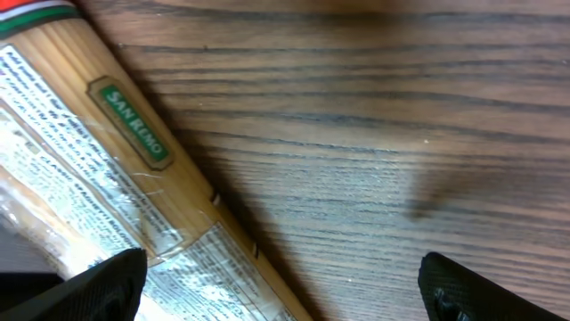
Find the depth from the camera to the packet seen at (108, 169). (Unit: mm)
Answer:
100 mm
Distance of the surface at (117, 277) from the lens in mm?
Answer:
80 mm
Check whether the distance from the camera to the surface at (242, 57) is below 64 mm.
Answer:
no
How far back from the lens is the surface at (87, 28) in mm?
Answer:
95 mm
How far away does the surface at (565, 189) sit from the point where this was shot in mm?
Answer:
90 mm
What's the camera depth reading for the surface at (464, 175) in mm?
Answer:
95 mm
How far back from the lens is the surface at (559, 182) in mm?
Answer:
90 mm
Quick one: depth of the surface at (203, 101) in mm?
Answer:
102 mm
